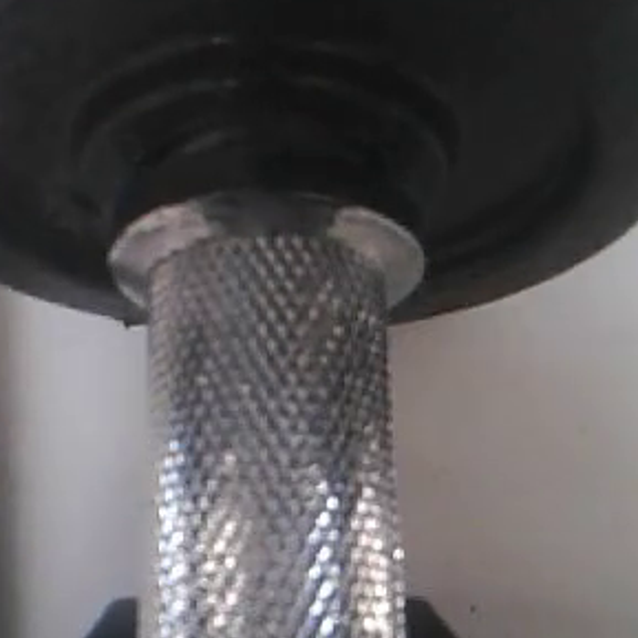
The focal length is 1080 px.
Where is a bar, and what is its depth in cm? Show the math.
Position in the image: (268, 625)
Endpoints: (155, 575), (402, 575)
Size in pixels = 402 - 155 = 247 px
Actual size: about 2.1 cm
Depth = focal length * actual size / size in pixels = 1080 * 2.1 / 247 = 9.2 cm
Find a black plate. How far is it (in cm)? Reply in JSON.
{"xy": [257, 62], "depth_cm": 8.3}
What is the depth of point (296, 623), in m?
0.08
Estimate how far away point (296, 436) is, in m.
0.09
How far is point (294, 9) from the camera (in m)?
0.08
